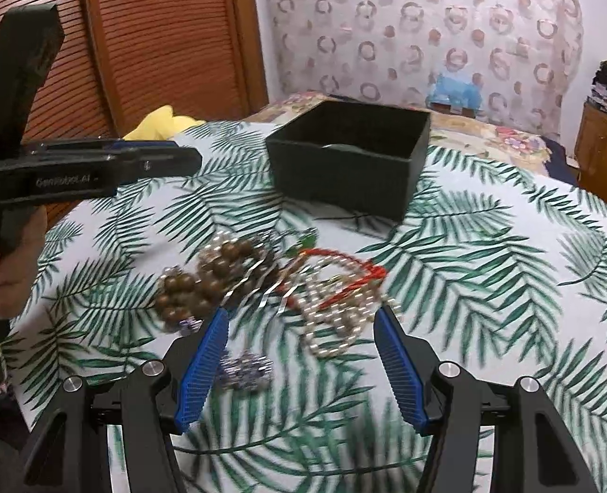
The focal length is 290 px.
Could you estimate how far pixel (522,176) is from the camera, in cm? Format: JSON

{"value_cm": 26.3}

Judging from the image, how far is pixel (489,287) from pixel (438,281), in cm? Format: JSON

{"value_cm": 3.9}

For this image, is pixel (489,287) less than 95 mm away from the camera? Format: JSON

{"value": false}

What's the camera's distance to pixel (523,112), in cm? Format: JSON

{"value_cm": 138.4}

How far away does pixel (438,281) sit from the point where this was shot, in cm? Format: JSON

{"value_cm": 18.2}

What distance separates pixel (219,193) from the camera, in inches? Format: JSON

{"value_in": 11.5}

